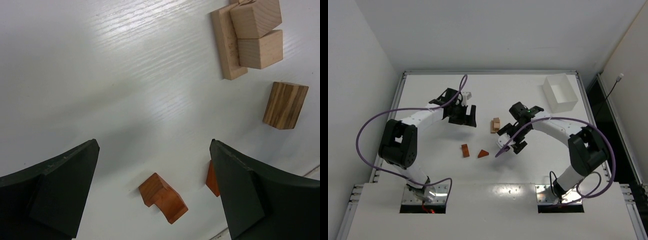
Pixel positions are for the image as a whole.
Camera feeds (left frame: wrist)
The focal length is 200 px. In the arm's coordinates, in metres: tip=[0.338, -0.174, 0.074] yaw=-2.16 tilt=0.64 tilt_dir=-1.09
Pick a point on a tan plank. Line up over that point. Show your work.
Tan plank: pixel (228, 42)
Going straight down, the gripper lands at: (133, 118)
Error right in the picture ≈ 0.102 m
Error up in the picture ≈ 0.076 m
Picture right, in the arm's axes = (cos(yaw), sin(yaw)) = (cos(-2.16), sin(-2.16)) = (-0.556, -0.831)
Picture up, in the arm's axes = (-sin(yaw), cos(yaw)) = (0.831, -0.556)
Move = error right × picture right + error up × picture up = 0.102 × (-0.556, -0.831) + 0.076 × (0.831, -0.556) = (0.006, -0.127) m
Target = tip + move = (0.338, -0.174) + (0.006, -0.127) = (0.344, -0.301) m
Distance to move = √(0.006² + (-0.127)²) = 0.127 m
Already lined up (within 0.02 m)? 0.127 ≥ 0.02, so no
